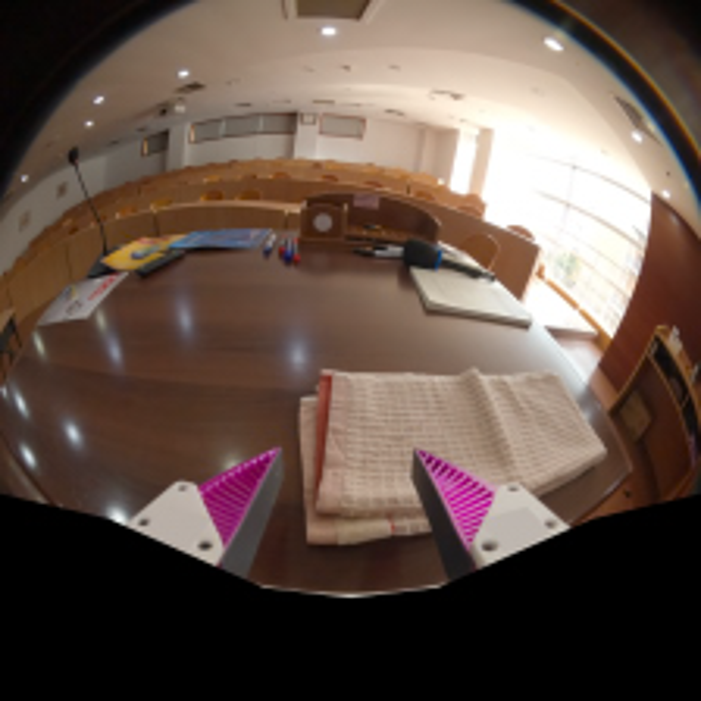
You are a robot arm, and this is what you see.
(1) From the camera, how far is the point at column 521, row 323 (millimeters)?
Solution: 492 mm.
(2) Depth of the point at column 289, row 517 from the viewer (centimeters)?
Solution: 18.6 cm.
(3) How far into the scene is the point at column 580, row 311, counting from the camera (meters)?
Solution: 3.072 m.
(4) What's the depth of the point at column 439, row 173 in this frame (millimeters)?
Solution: 5359 mm.
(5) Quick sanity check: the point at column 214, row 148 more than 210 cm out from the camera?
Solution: Yep.
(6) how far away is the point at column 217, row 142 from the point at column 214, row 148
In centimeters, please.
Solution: 19.6 cm.
